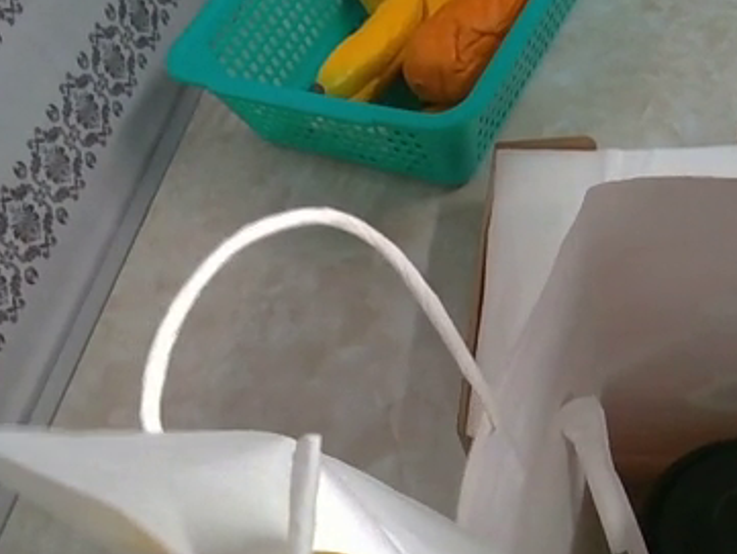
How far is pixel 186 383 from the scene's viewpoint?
560mm

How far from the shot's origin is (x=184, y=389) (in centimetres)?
55.8

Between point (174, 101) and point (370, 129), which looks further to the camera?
point (174, 101)

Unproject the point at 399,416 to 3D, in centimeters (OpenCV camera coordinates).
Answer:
(1.8, 8.7, 50.5)

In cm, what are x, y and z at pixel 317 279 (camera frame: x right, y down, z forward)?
(-3.8, 0.2, 58.4)

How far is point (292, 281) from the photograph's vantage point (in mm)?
588

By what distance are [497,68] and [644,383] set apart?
9.97 inches

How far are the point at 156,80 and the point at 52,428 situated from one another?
1.139ft

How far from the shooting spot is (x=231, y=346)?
56.9 centimetres

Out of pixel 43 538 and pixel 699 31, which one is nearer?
pixel 43 538

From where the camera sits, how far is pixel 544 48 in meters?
0.631

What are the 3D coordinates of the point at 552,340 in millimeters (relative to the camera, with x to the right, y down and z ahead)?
(57, 20, 261)

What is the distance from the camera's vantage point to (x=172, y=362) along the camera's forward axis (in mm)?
574

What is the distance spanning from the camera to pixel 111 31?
68.4cm

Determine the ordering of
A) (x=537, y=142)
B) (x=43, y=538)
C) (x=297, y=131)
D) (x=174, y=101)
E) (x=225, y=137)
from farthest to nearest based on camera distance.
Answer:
(x=174, y=101)
(x=225, y=137)
(x=297, y=131)
(x=537, y=142)
(x=43, y=538)

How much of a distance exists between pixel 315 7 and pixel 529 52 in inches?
8.39

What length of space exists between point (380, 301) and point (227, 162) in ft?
0.692

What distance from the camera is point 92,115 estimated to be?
667 millimetres

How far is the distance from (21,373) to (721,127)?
0.535 m

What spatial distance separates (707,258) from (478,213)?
1.062 feet

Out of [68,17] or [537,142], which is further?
[68,17]

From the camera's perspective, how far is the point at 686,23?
0.630m

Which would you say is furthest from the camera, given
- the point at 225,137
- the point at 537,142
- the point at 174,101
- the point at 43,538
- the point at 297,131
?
the point at 174,101
